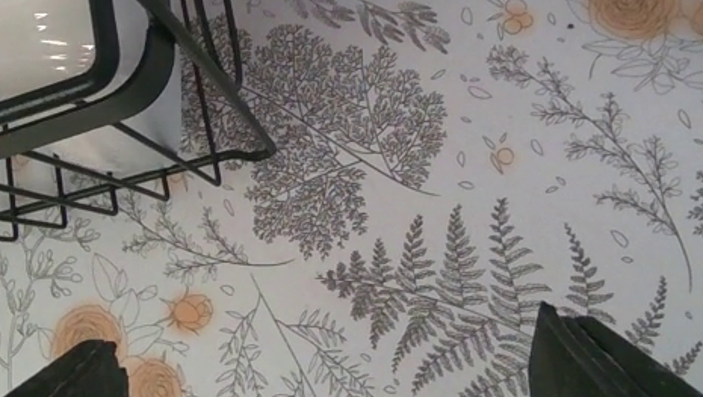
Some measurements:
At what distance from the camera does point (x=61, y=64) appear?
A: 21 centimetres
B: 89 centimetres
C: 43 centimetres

A

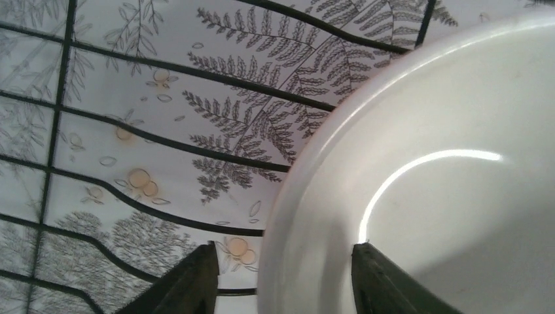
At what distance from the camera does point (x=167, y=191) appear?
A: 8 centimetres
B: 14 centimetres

B

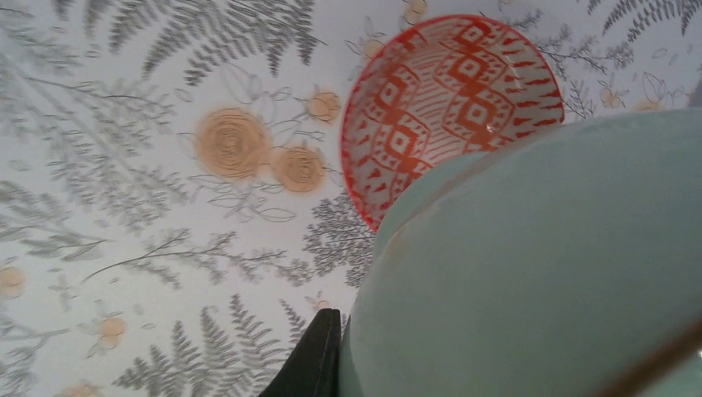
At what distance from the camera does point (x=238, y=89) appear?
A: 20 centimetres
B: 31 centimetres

A

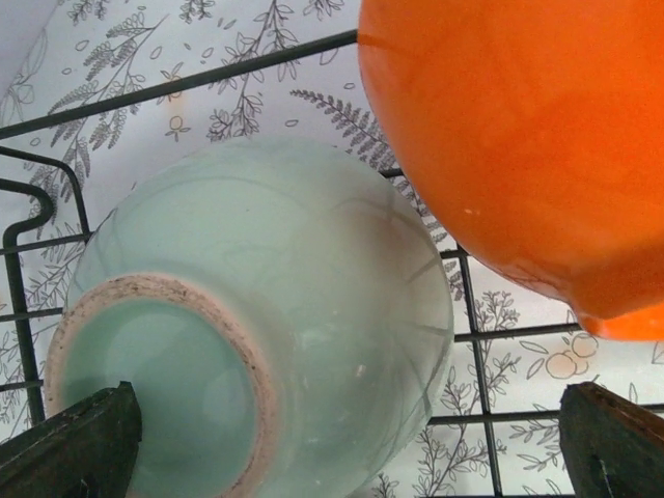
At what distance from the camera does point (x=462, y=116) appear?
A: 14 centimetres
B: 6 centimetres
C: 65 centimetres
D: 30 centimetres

B

